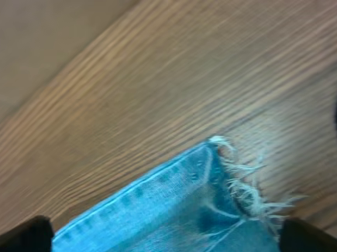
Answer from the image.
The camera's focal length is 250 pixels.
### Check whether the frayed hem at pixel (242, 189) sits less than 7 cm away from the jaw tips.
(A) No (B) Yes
A

